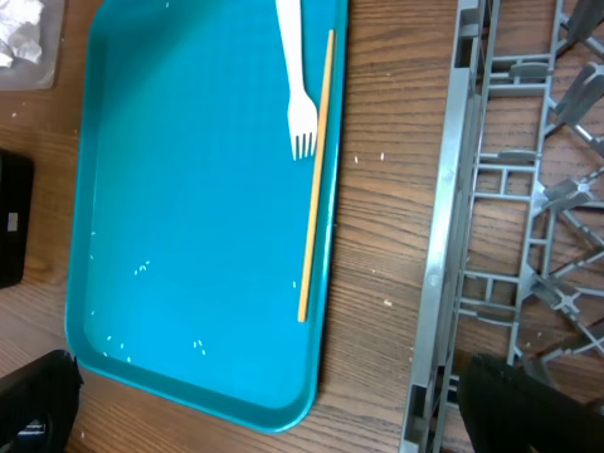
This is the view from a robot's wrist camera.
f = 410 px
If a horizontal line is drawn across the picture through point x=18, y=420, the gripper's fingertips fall above it.
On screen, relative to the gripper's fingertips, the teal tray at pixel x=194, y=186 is higher.
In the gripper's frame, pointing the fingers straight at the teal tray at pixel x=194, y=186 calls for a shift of 2.9 inches left and 2.4 inches down.
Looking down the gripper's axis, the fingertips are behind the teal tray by 11.9 inches.
